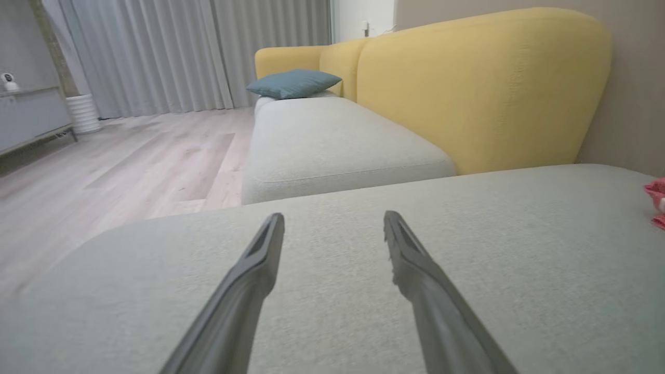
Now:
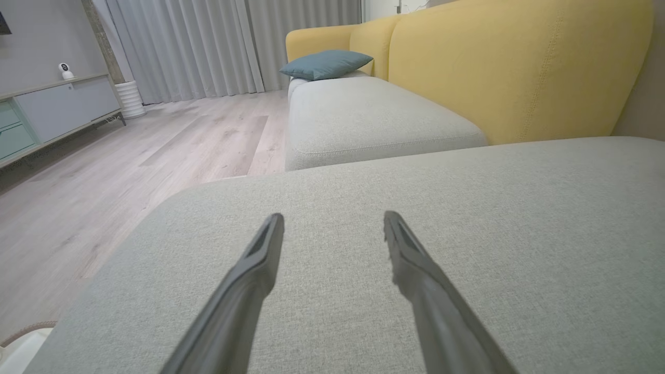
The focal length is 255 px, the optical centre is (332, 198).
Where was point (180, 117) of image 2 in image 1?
[139, 133]
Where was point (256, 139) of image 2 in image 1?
[220, 158]
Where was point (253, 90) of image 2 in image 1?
[221, 106]
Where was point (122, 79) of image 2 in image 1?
[76, 91]
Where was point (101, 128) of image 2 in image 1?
[49, 144]
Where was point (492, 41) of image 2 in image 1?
[457, 67]
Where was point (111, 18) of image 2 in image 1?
[68, 28]
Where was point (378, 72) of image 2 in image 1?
[347, 93]
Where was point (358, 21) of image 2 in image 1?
[328, 40]
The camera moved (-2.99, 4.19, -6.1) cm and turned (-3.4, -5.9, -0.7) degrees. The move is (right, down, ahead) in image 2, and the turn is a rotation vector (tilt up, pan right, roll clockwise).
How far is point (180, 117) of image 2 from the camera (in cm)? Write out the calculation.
Match in image 1: (139, 133)
Lens distortion: small
Without the rotation = (139, 133) rotated by (3.4, 5.9, 0.7) degrees = (176, 120)
Disparity in x = 176 − 180 = -4 px, too small to triangulate
Estimated depth ≈ 258.0 cm
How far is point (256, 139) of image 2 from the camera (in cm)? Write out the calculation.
Match in image 1: (220, 158)
Lens distortion: small
Without the rotation = (220, 158) rotated by (3.4, 5.9, 0.7) degrees = (250, 143)
Disparity in x = 250 − 256 = -6 px, too small to triangulate
Estimated depth ≈ 178.4 cm
